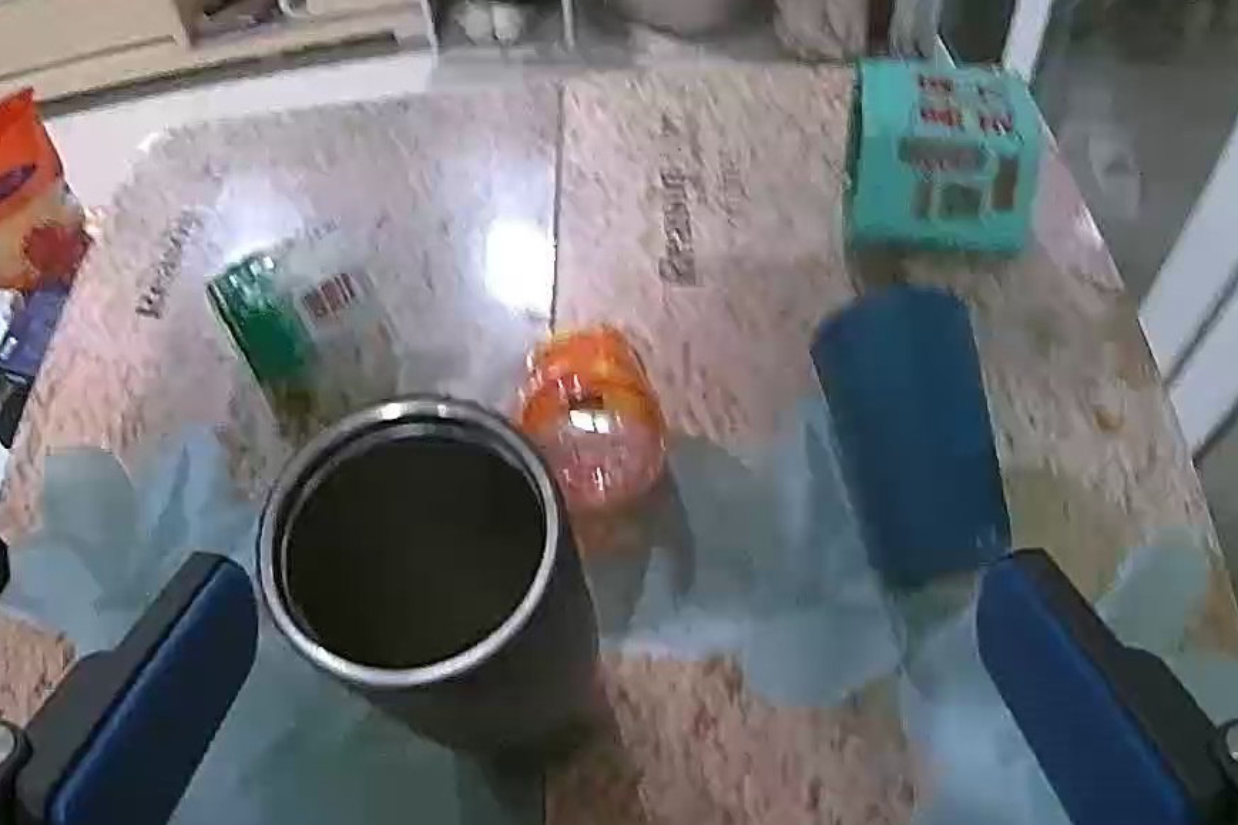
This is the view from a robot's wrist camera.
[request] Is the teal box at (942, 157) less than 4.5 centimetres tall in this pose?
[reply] no
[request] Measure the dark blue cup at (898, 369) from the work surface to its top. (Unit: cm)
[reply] 6.8 centimetres
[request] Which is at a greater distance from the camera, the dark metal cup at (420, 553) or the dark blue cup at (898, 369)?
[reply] the dark blue cup
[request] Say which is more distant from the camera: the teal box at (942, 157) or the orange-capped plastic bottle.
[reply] the teal box
